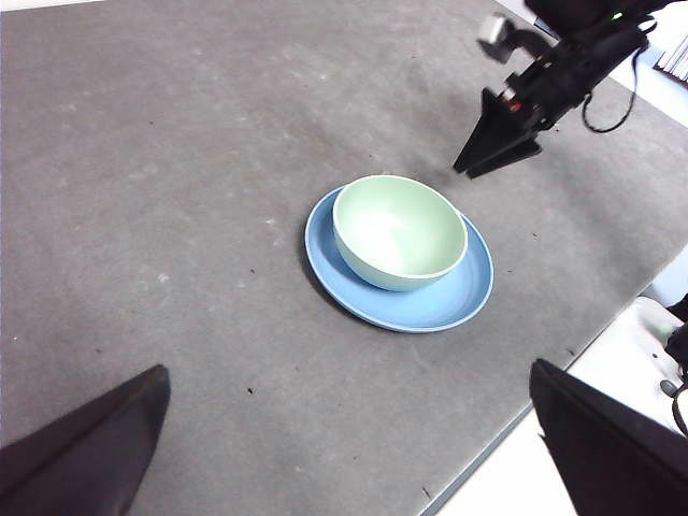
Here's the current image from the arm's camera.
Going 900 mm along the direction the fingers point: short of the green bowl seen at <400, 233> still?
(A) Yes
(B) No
B
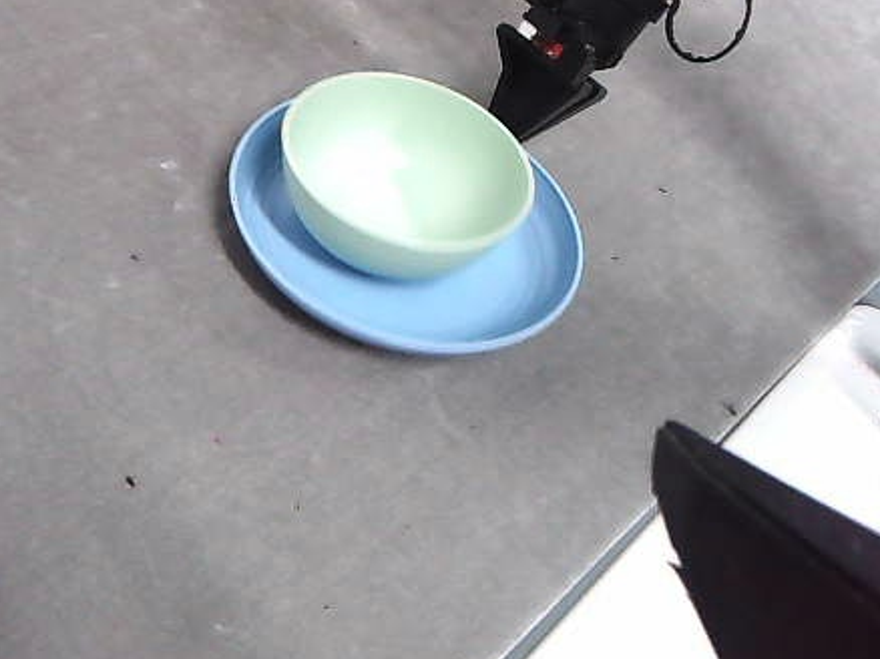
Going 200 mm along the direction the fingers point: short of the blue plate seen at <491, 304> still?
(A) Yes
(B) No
A
